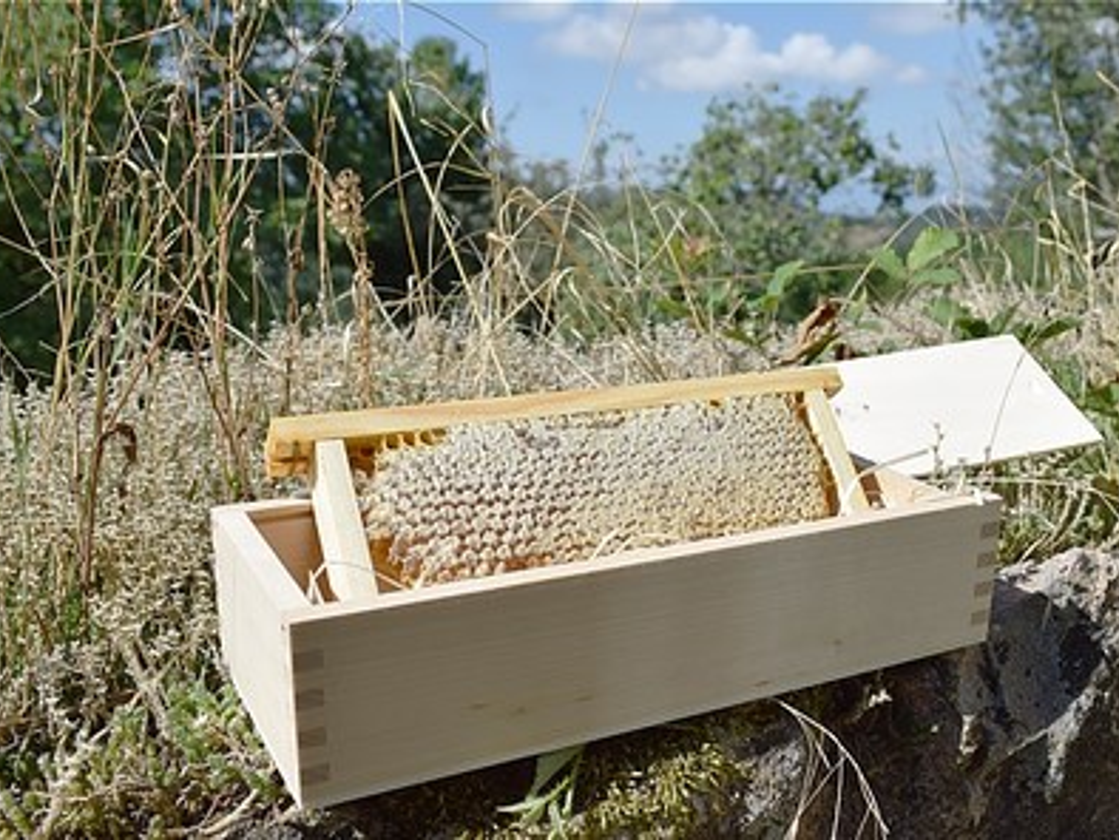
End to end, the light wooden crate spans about 235 millimetres.
